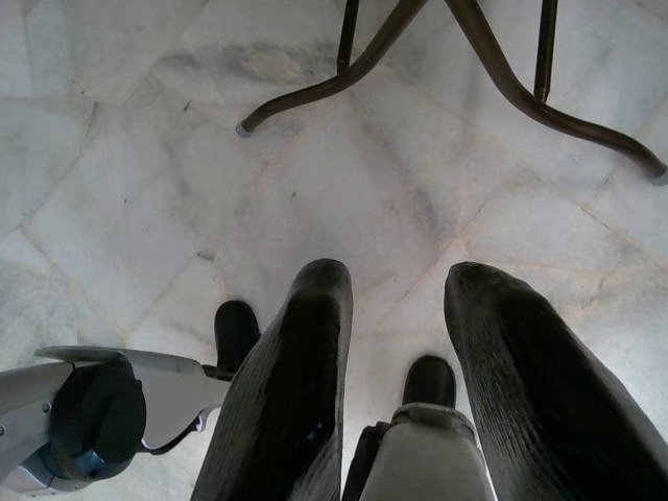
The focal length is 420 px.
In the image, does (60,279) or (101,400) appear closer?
(101,400)

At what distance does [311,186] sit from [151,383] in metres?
0.406

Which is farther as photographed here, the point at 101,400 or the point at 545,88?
the point at 545,88

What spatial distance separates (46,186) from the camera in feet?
2.667

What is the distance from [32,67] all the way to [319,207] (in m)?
0.703

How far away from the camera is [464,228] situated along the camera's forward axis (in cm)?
64.7

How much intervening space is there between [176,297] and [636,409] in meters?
0.735

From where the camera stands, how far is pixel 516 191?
2.100 feet

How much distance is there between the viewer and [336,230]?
0.684m

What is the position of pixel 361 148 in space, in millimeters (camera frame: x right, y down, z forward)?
(43, -164, 695)

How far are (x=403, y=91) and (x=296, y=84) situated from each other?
0.186 metres

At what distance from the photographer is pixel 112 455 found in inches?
12.55

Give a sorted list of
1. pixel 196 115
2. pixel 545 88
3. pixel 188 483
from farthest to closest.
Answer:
pixel 196 115, pixel 188 483, pixel 545 88

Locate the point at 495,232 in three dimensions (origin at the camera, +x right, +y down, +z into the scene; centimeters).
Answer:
(24.2, -2.4, 63.8)

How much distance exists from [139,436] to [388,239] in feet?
1.427

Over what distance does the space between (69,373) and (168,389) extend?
0.365ft

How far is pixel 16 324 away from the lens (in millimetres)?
782

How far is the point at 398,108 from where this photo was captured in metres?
0.692

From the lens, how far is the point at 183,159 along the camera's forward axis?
0.757 m

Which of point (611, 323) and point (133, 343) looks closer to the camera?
point (611, 323)

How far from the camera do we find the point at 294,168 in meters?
0.713

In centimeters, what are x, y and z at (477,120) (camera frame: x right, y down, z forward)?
(22.4, -20.1, 66.3)

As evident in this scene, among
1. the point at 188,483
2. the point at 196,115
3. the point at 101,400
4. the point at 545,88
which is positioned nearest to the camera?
the point at 101,400
